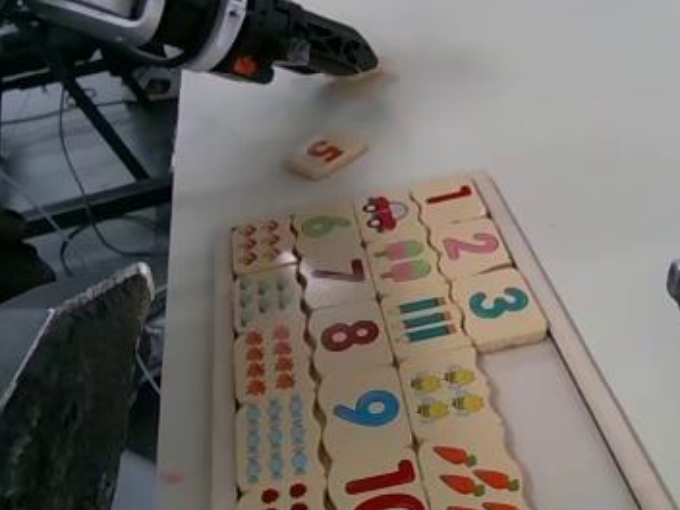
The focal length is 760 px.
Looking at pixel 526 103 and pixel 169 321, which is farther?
pixel 526 103

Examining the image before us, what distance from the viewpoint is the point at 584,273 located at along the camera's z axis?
290 mm

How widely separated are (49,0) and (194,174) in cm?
11.9

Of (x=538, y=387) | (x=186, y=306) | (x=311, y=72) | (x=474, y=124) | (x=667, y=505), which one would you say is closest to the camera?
(x=667, y=505)

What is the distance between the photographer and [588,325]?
268 millimetres

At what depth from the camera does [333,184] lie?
1.230 ft

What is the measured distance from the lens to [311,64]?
439 mm

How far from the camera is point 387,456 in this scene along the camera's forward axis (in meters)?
0.23

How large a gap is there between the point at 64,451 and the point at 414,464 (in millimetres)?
171

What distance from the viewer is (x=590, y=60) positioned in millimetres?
433

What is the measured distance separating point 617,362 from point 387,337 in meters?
0.08

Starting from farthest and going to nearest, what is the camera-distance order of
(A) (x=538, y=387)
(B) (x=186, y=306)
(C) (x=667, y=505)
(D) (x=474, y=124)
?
(D) (x=474, y=124) → (B) (x=186, y=306) → (A) (x=538, y=387) → (C) (x=667, y=505)

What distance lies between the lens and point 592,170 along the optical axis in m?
0.34

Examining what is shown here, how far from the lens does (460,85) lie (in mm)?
435

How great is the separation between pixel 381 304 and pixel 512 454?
0.08m

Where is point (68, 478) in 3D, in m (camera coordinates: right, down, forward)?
(-0.027, 0.022, 0.074)

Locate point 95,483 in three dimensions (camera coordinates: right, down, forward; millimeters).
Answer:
(-26, 25, 81)

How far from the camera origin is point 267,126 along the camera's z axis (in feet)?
1.44

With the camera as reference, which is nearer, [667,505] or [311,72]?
[667,505]

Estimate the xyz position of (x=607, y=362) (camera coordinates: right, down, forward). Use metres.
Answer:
(0.090, 0.036, 0.253)

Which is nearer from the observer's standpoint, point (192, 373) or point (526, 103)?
point (192, 373)

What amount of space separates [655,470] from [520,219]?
0.13m

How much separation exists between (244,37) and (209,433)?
0.23 metres
